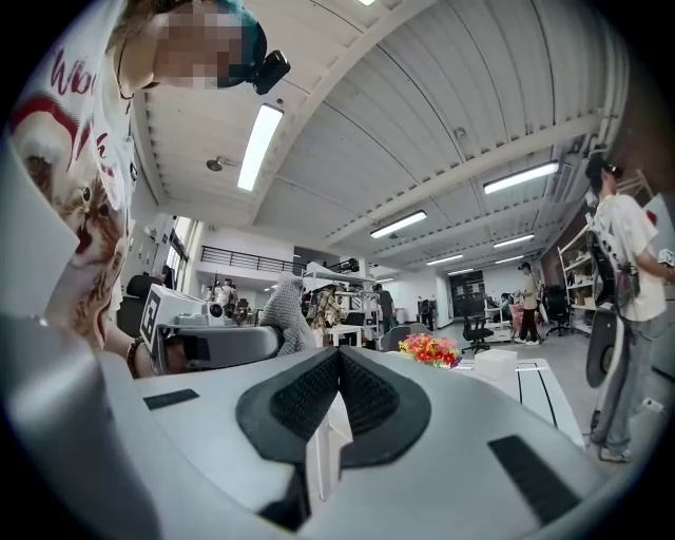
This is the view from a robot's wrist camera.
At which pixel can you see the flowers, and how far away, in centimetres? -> (430, 350), 37 cm
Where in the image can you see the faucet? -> no faucet in view
